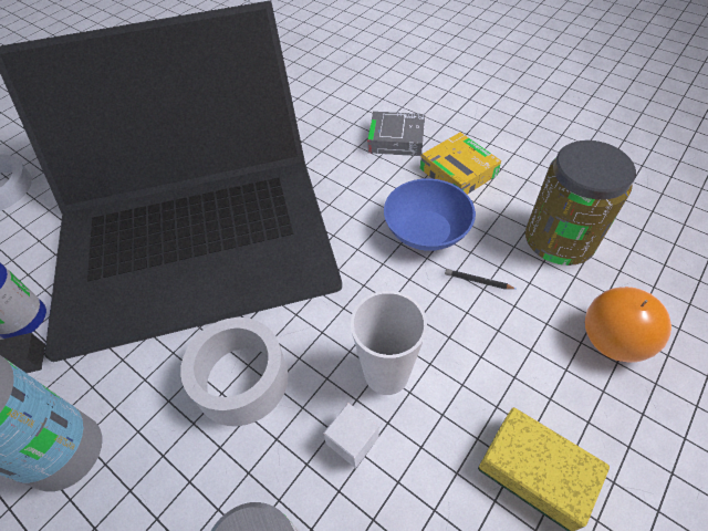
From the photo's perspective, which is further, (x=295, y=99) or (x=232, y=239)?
(x=295, y=99)

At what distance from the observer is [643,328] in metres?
0.472

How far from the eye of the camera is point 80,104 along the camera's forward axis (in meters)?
0.629

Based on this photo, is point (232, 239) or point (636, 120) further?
point (636, 120)

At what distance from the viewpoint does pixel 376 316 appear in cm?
48.0

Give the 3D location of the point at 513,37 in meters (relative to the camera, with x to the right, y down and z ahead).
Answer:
(0.305, -0.436, 0.919)

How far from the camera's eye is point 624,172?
0.511m

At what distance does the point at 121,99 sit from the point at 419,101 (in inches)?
18.03

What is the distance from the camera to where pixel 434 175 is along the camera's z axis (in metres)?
0.693

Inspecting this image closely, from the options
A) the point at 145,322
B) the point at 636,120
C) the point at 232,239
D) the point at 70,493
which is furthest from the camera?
the point at 636,120

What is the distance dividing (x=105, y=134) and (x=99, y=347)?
0.955 ft

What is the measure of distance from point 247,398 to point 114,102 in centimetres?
43.9

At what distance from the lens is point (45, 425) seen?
1.345 ft

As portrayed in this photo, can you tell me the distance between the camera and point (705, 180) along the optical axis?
26.71 inches

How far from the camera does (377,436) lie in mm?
479

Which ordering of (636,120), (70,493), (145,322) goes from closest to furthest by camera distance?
(70,493) → (145,322) → (636,120)

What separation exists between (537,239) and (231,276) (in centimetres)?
38.1

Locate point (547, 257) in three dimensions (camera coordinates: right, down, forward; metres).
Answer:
(0.239, -0.010, 0.597)

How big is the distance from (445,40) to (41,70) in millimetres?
676

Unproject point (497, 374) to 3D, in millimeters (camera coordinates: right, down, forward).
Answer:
(155, 118, 522)

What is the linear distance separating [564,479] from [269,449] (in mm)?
277

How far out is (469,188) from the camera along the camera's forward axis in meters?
0.672
